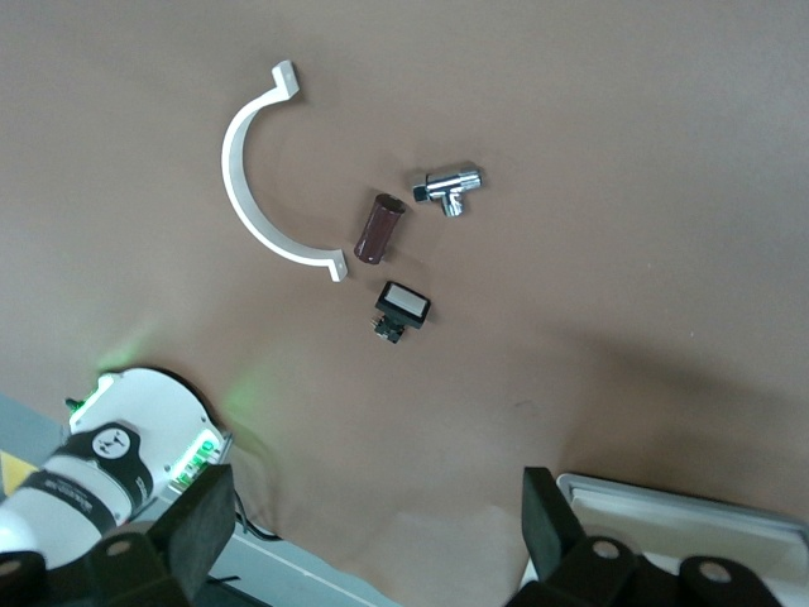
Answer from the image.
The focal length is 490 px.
Question: Would you say the end effector should go up or down, in its camera view, to point directly at the brown cylinder at [377, 226]?
Answer: up

Question: Distance, please: fingertips to the white curved clip at [237, 180]. Give it in centimetres. Round it. Just the number.
Answer: 38

Question: Sideways move to line up with the brown cylinder at [377, 226], please. Give it in centimetres. Round it.
Answer: left 2

Question: Need depth of the brown cylinder at [377, 226] from the camera. Give it in centimetres. Round it. Just the number.
Answer: 44

